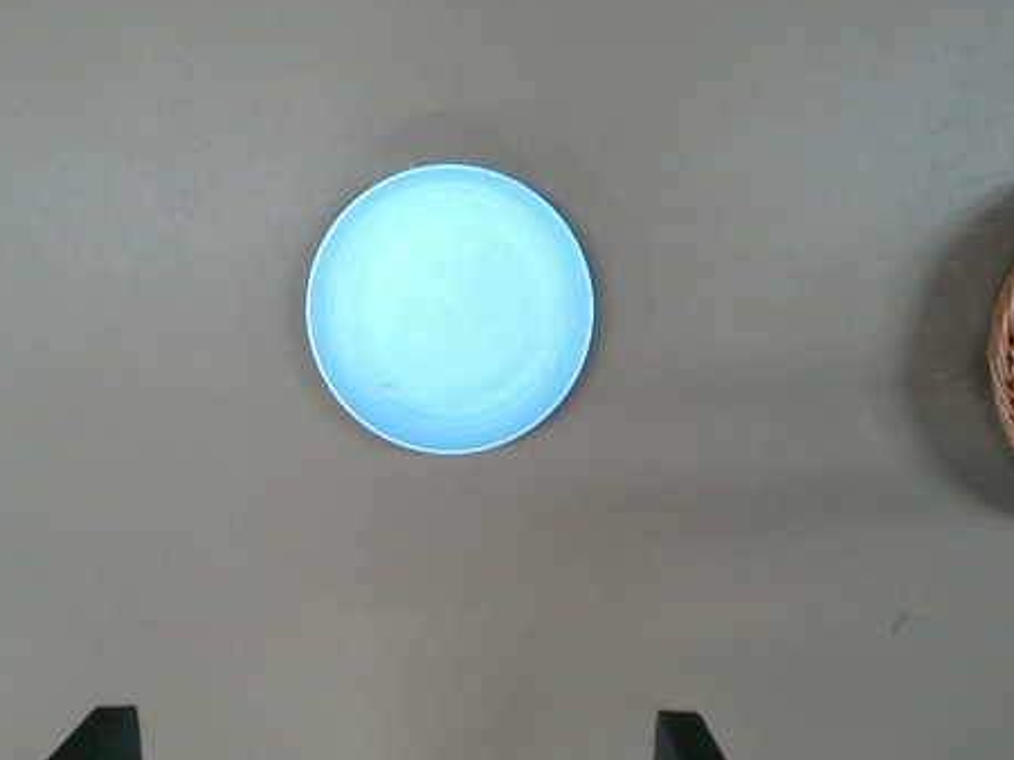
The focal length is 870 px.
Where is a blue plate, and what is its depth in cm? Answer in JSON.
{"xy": [450, 309], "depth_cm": 62.3}
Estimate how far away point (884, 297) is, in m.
0.619
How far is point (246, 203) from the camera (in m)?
0.619
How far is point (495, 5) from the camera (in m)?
0.589
